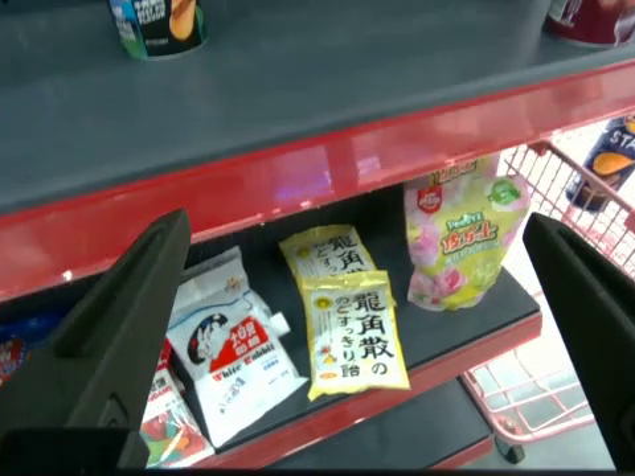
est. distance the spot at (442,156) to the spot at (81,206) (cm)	20.9
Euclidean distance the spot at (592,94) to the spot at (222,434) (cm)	51.2
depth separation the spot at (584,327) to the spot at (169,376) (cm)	43.9
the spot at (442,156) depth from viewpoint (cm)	27.6
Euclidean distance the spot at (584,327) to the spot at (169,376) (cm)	52.4
